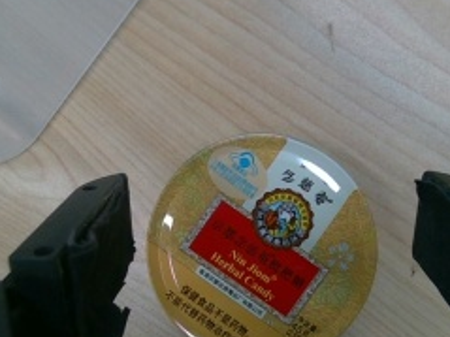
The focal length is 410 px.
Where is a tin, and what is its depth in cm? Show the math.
Location: (264, 247)
Opposite edges: (149, 248), (375, 248)
Apparent size = 375 − 149 = 226 px
True size ≈ 6.8 cm
Depth = focal length × true size ÷ apparent size = 410 × 6.8 ÷ 226 = 12.3 cm
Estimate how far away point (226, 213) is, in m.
0.12
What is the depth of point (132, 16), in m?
0.14
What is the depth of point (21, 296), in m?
0.06
